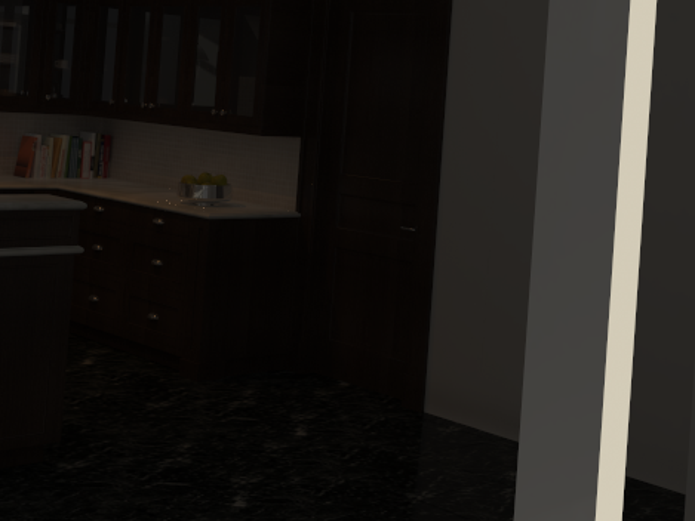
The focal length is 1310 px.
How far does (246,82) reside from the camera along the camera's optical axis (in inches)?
296

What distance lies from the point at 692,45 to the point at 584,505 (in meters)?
3.98

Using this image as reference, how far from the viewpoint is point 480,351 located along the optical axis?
6588 mm

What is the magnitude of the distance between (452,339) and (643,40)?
195 inches

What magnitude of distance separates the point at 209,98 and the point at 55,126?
5.79 ft

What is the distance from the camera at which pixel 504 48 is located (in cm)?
637

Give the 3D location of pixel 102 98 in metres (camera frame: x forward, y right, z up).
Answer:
(8.75, -1.59, 1.07)

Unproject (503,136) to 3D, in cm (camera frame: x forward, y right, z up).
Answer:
(640, 76, 60)

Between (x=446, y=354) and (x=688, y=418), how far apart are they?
4.93ft

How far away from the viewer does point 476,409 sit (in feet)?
21.7

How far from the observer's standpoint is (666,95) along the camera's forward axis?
5.63 metres

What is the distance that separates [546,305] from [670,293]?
3.88 m

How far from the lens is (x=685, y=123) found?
556 cm

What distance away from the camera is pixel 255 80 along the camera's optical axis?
746 cm

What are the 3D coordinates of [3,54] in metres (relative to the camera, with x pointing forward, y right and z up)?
(8.52, -2.17, 1.32)

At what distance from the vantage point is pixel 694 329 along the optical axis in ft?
18.3

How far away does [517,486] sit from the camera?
6.59 ft
